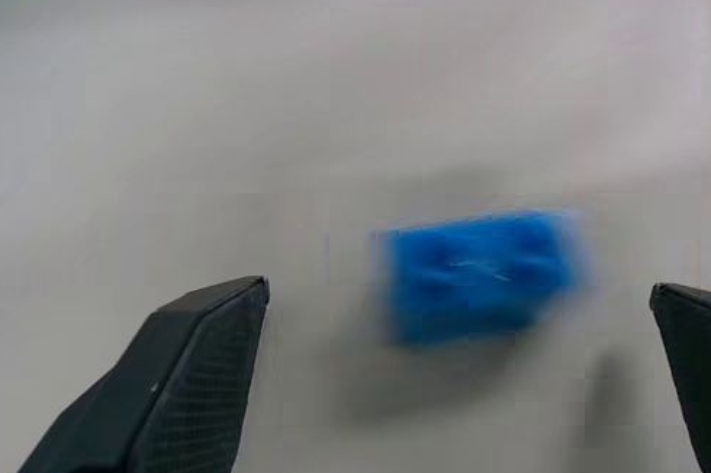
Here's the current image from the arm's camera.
<question>the small blue block, width
Measure in cm. Digits only.</question>
<answer>3.2</answer>
<question>Checking: how far is the small blue block from my camera right now? Measure in cm. Digits only.</question>
<answer>9.9</answer>
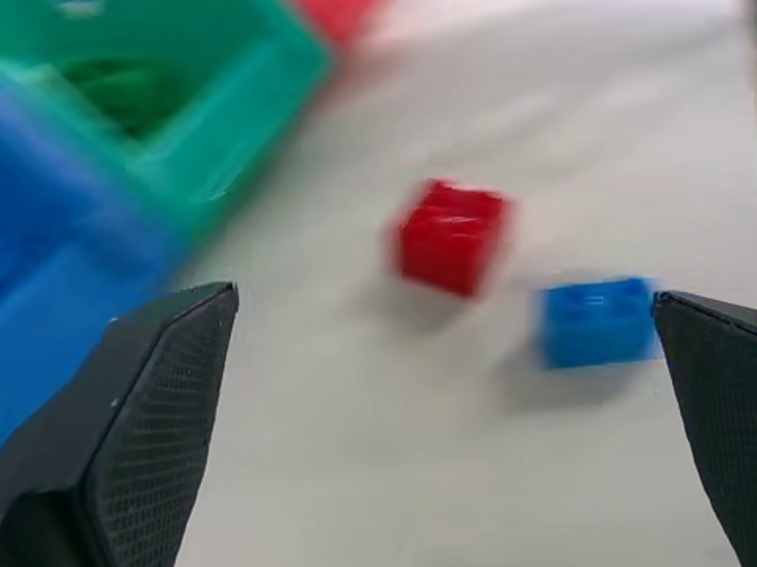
<question>the red block at pixel (449,242), width
Measure in cm. Digits only.</question>
<answer>3.3</answer>
<question>Checking: how far is the small blue block at pixel (596,322) from my camera right now? Measure in cm. Digits only.</question>
<answer>17.1</answer>
